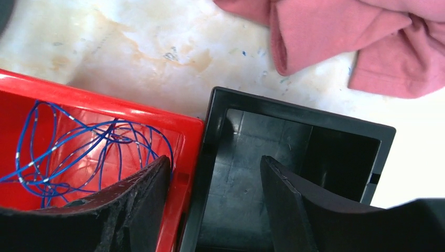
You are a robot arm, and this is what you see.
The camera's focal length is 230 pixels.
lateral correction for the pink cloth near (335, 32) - Right
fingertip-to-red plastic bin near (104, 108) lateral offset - Left by 5 cm
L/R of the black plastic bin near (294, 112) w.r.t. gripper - Right
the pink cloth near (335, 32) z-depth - 17 cm
